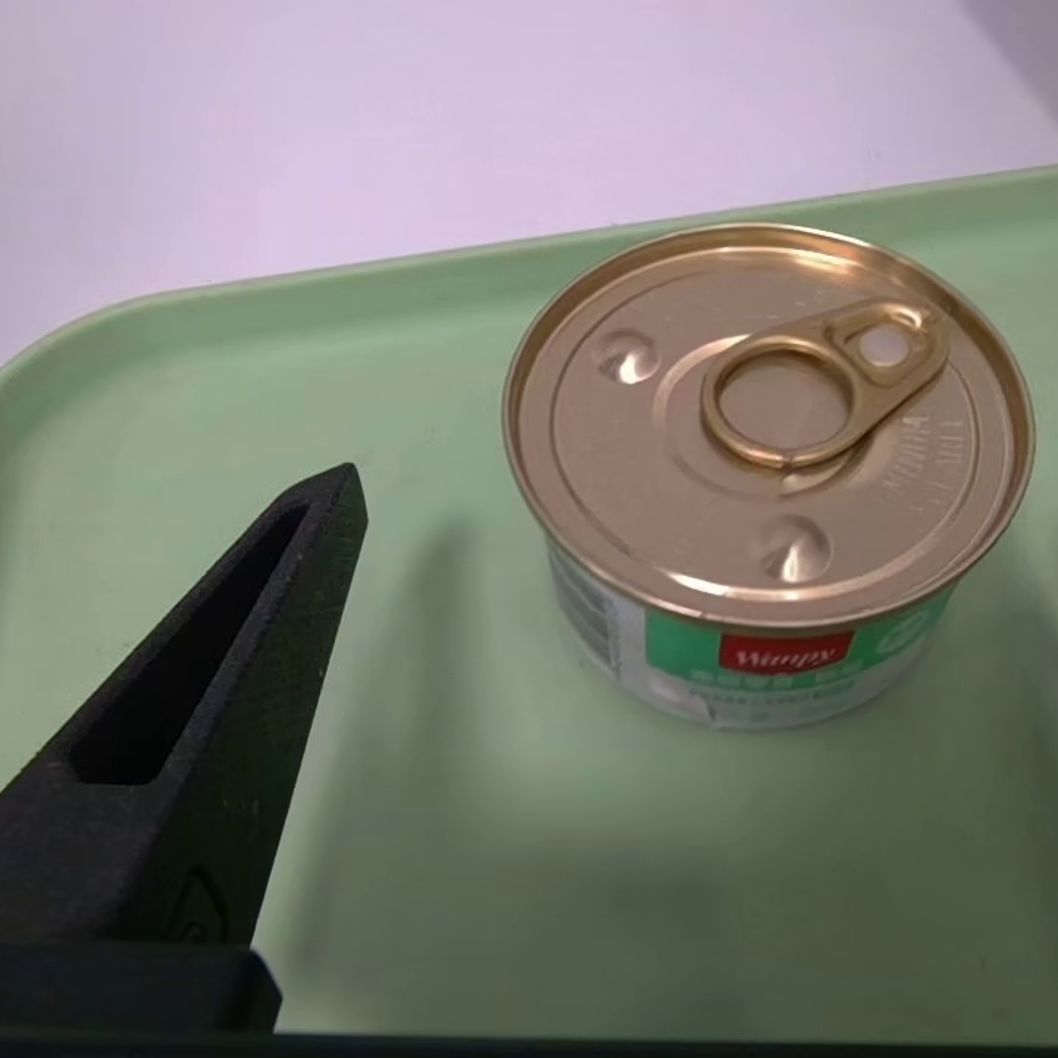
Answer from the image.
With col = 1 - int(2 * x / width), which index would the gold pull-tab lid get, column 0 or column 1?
column 0

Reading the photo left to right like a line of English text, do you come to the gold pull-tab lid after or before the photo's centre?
after

